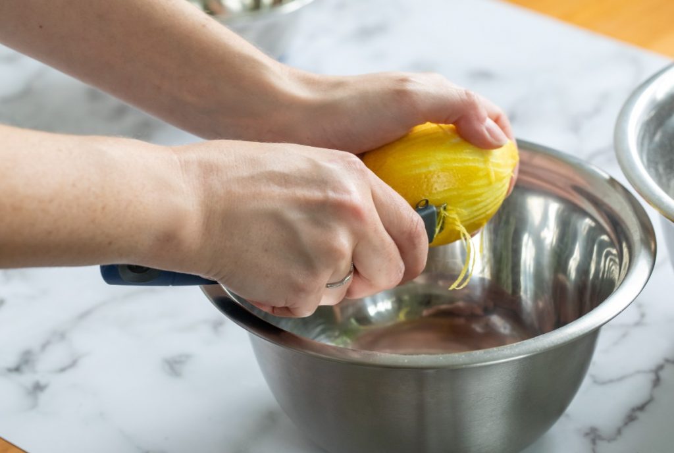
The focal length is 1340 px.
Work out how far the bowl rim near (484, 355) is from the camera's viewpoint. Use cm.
57.3
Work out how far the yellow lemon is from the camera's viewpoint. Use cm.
65.9
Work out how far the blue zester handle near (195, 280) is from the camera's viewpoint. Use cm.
61.3
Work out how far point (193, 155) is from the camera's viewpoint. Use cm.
57.6
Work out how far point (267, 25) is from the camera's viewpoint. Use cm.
91.4
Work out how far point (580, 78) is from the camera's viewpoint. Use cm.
96.5
